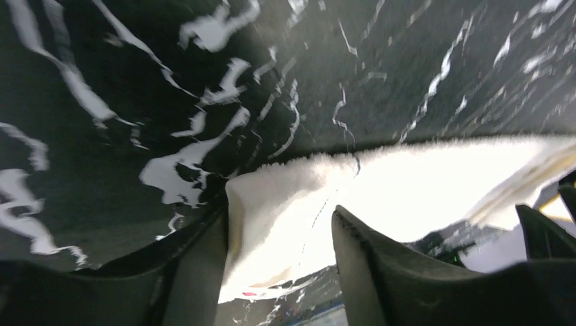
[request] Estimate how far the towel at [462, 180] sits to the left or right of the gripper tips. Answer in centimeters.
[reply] 15.9 centimetres to the right
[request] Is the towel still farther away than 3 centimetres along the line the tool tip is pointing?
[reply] yes
